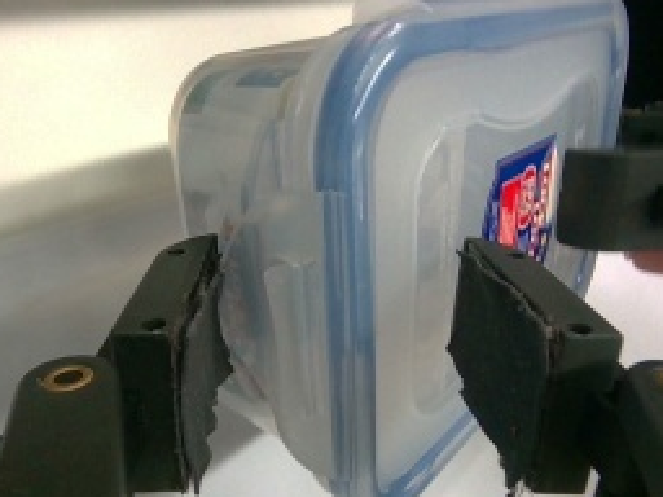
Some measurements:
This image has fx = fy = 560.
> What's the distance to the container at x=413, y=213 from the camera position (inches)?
3.8
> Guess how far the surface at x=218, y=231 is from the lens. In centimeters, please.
10.9
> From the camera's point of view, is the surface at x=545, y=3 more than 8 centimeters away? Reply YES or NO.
YES
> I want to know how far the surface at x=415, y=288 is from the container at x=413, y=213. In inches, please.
0.6
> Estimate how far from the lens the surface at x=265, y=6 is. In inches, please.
11.0
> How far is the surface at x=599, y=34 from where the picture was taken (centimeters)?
15.4
